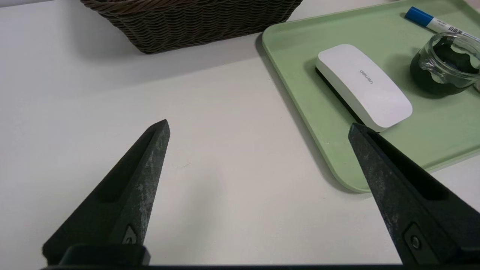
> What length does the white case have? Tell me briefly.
Somewhere around 128 millimeters.
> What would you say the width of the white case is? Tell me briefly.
63 millimeters, roughly.
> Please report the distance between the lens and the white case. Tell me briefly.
Close to 287 millimeters.
